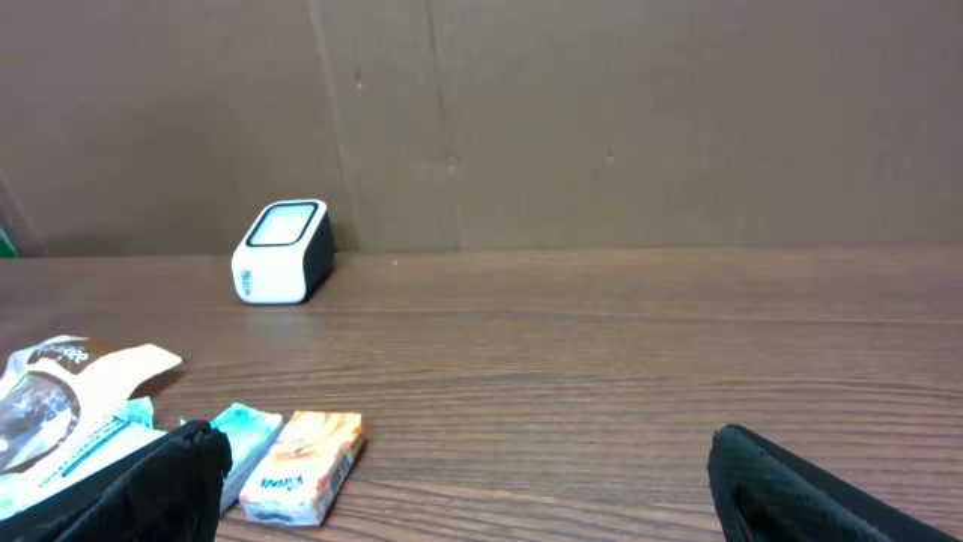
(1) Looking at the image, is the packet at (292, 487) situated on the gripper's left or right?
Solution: Left
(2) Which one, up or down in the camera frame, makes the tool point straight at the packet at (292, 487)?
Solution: Down
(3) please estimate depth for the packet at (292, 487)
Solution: Roughly 28.9 cm
